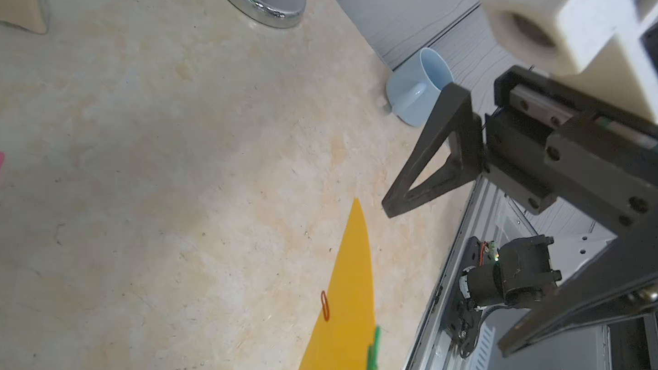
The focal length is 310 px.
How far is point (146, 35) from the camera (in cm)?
33.1
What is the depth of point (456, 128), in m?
0.17
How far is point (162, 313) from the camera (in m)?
0.26
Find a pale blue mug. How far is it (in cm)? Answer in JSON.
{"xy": [416, 83], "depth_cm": 51.5}
